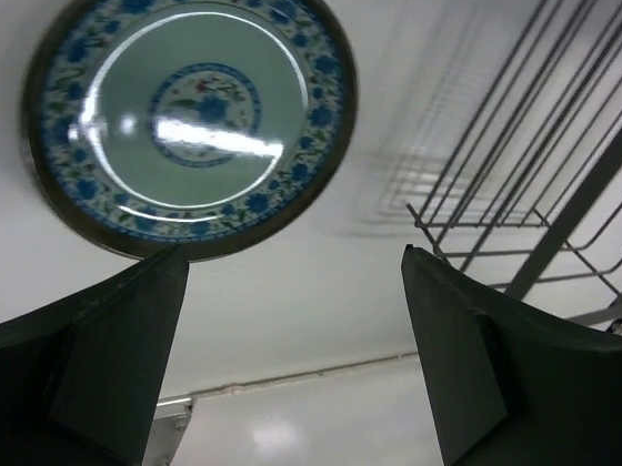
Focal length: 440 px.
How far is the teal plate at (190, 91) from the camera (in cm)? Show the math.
Actual size ≈ 14.6 cm
Opposite edges: (25, 94), (354, 115)
Apparent size = sqrt((354 - 25)^2 + (115 - 94)^2) = 330 px
Depth = focal length * actual size / apparent size = 440 * 14.6 / 330 = 19.5 cm
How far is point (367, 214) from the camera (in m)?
0.307
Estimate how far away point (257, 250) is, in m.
0.277
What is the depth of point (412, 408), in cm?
57.5
